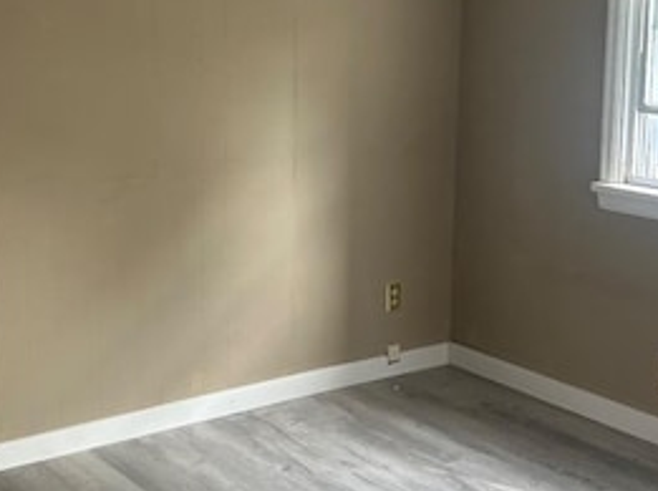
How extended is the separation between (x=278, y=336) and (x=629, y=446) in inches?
54.0

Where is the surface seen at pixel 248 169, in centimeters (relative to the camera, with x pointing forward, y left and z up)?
(448, 31, 29)

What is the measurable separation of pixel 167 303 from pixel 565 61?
1.76m

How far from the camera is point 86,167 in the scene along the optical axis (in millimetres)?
4054

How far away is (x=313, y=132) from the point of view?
4634 millimetres

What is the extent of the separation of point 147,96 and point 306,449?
54.6 inches

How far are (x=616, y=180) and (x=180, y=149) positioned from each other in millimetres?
1606

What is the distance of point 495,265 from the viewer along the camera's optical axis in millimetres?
4943

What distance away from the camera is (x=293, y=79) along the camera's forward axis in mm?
4524

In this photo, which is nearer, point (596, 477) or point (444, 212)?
point (596, 477)

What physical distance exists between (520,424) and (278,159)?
1363 mm

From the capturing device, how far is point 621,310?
4424 millimetres

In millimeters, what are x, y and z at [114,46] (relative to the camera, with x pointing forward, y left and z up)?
(4019, 744, 691)

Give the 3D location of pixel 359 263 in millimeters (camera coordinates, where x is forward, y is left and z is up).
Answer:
(4881, -122, -70)

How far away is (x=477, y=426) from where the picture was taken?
4519 mm

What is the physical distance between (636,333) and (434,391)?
897 mm

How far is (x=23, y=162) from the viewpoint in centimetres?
390

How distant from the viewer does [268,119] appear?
450 cm

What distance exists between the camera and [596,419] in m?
4.57

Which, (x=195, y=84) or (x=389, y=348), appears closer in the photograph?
(x=195, y=84)

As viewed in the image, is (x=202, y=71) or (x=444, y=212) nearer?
(x=202, y=71)
